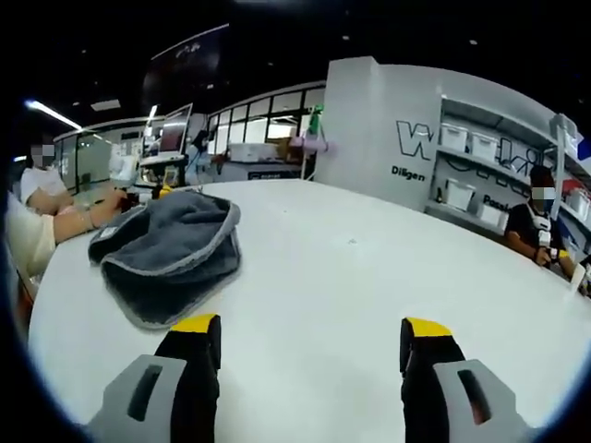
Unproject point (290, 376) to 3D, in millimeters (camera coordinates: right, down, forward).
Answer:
(-13, 111, 119)

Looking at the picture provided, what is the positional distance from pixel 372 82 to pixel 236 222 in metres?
2.93

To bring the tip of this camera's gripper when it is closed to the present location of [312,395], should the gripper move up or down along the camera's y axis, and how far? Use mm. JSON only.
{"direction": "down", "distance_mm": 64}

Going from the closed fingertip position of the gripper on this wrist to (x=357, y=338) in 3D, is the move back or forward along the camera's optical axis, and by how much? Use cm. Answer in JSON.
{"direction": "forward", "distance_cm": 3.5}

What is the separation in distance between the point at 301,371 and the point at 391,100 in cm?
291.0

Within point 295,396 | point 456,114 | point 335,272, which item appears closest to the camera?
point 295,396

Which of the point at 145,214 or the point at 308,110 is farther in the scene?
the point at 308,110

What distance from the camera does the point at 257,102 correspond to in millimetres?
4457

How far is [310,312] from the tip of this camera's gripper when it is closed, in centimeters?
7.1

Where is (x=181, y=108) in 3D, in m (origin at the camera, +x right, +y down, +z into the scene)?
(-0.592, -0.580, 0.646)

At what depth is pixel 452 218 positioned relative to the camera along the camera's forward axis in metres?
1.88

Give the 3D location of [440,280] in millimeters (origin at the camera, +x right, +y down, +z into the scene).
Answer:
(226, 83, 270)

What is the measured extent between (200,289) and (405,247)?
386 mm

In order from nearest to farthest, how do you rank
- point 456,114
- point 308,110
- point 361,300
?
point 361,300 → point 456,114 → point 308,110

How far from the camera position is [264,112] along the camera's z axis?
436.3cm

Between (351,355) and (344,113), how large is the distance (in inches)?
115.90

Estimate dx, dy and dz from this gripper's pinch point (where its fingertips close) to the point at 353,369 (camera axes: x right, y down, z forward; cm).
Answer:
(2.7, 5.9, 0.1)

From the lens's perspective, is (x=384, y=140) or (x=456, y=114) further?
(x=384, y=140)

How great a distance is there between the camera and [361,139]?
2.43 m

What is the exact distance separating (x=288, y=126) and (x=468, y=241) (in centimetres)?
434.7

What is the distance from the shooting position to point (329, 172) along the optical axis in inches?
110.05

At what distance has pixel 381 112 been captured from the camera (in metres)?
2.16

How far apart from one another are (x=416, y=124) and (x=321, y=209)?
7.689ft

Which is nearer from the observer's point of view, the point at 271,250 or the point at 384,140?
the point at 271,250

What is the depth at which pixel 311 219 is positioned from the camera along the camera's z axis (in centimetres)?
48.4

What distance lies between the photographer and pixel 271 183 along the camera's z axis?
3.126ft

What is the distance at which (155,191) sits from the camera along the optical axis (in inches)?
13.87
